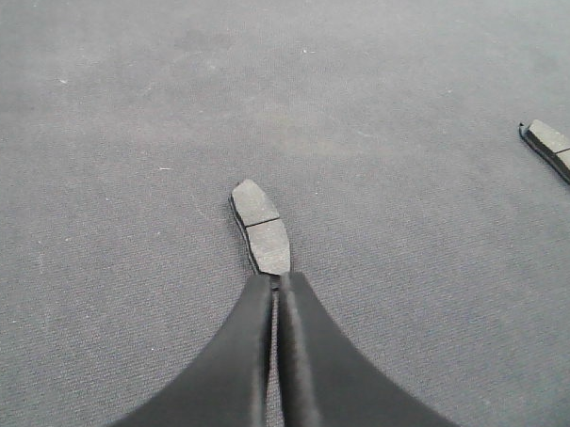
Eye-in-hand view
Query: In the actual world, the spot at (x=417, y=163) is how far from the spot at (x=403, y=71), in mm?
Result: 155 millimetres
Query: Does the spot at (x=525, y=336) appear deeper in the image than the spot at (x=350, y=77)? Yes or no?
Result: No
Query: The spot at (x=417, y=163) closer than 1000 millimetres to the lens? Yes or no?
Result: Yes
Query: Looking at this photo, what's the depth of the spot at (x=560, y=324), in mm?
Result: 383 millimetres
